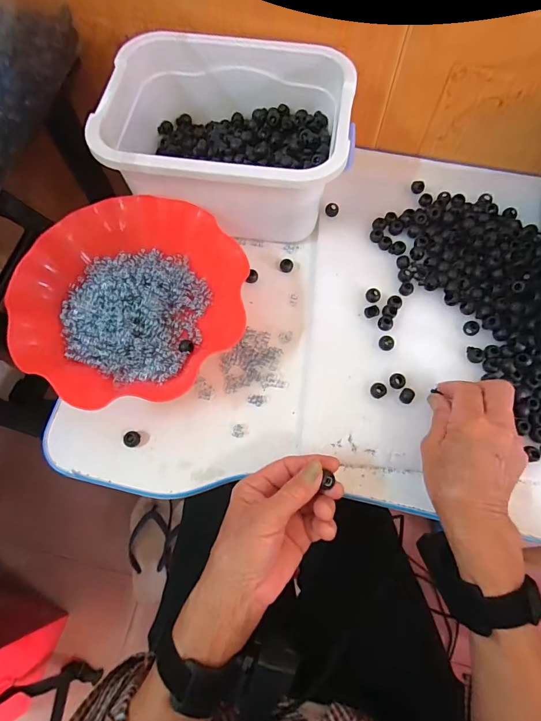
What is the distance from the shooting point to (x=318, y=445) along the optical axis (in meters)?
0.386

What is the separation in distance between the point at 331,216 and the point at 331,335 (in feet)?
0.507

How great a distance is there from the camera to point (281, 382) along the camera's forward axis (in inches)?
16.19

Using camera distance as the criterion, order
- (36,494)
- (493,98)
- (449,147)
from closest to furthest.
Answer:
(493,98) → (449,147) → (36,494)

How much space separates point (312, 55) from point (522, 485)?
1.585 ft

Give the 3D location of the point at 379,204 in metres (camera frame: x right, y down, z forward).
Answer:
(0.131, -0.187, 0.471)

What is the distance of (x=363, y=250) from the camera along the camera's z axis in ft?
1.489

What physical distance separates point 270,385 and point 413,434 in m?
0.149

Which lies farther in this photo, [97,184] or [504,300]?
[97,184]

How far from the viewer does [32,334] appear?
41.6 cm

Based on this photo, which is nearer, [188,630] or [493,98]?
[188,630]

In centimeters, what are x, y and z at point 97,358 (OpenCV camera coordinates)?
(-17.4, -0.2, 39.6)

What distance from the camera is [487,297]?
16.57 inches

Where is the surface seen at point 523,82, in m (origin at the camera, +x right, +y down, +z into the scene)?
(0.272, -0.299, 0.422)

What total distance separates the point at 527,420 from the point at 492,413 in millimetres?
80

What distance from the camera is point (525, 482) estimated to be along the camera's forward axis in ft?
1.233

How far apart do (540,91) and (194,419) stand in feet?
1.675

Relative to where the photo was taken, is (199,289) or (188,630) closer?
(188,630)

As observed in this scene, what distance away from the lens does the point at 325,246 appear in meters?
0.461

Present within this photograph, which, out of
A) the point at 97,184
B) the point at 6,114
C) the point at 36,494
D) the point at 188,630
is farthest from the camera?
the point at 36,494

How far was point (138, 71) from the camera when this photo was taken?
416 mm

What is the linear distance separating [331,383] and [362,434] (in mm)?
58

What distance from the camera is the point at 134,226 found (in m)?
0.432
